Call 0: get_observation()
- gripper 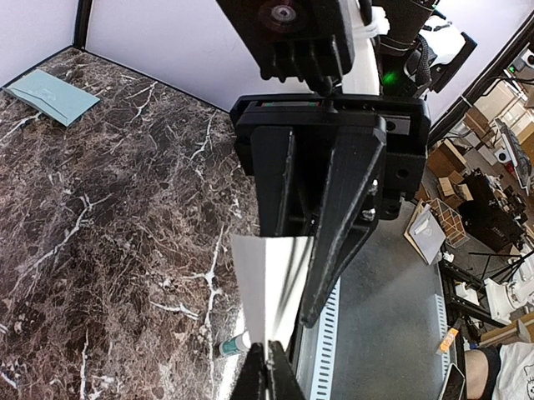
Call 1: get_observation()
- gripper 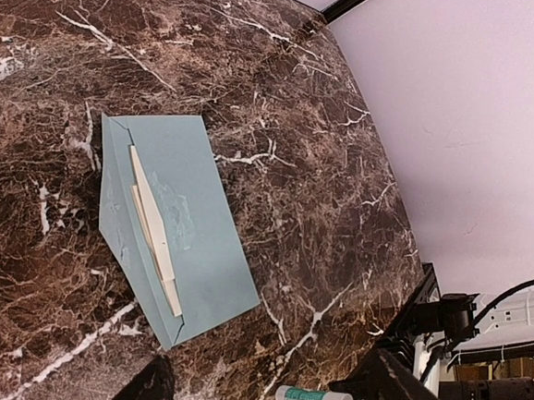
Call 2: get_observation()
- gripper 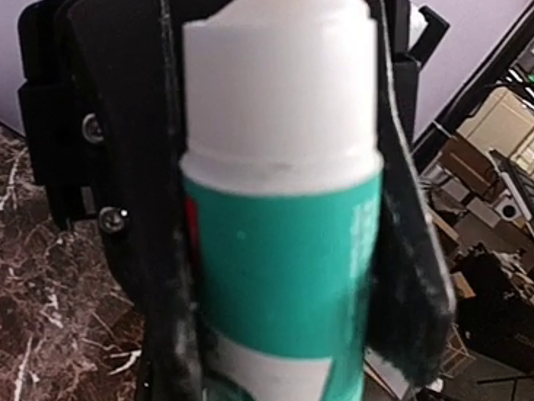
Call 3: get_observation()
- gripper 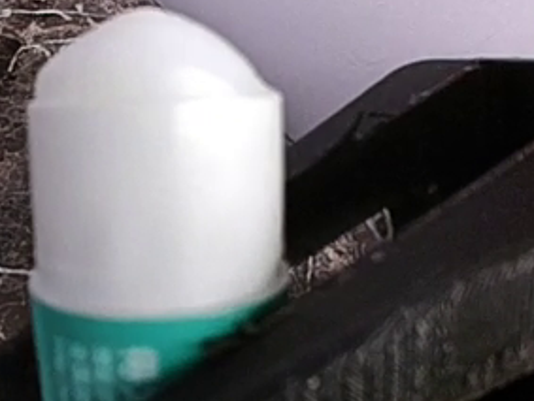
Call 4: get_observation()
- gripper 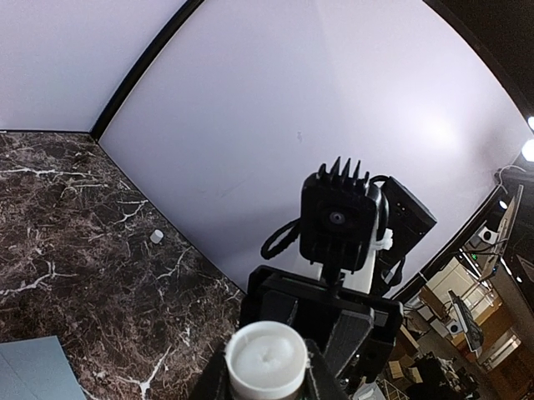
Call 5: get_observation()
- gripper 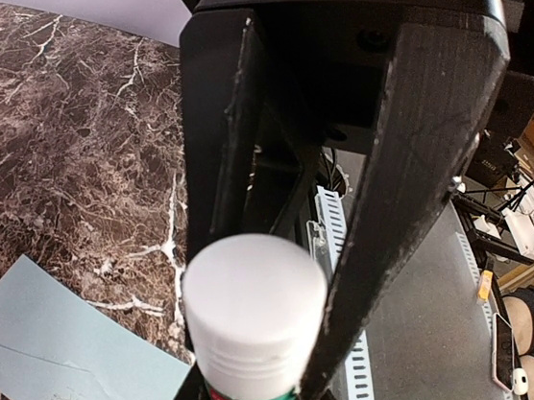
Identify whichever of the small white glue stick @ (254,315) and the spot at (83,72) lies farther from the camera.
the spot at (83,72)
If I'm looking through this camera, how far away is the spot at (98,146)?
34.5 centimeters
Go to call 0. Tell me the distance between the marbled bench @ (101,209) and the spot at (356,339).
48.5 centimeters
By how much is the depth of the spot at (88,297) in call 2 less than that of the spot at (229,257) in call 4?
26.2 centimeters
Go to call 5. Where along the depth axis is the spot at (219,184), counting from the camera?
6.6 centimeters
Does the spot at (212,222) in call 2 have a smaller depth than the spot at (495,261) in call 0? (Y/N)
Y
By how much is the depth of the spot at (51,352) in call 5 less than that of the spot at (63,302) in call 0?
9.6 centimeters
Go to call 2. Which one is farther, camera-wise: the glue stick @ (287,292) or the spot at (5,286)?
the spot at (5,286)
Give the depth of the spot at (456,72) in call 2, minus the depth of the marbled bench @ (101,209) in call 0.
32.7 centimeters
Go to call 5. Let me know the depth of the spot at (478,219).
70.8 centimeters
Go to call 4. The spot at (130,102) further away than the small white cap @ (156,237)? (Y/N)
Y
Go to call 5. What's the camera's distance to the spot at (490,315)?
51.7 centimeters
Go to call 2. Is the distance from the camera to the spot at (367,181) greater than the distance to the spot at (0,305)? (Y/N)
N
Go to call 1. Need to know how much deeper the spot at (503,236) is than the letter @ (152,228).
32.6 centimeters
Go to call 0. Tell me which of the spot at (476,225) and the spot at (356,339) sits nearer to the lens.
the spot at (356,339)
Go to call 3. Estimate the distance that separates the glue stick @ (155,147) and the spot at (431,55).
66.0 centimeters
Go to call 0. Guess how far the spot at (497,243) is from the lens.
279.9 centimeters
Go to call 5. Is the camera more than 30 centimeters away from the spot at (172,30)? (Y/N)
Y
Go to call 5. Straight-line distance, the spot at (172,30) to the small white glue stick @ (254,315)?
68.2 centimeters
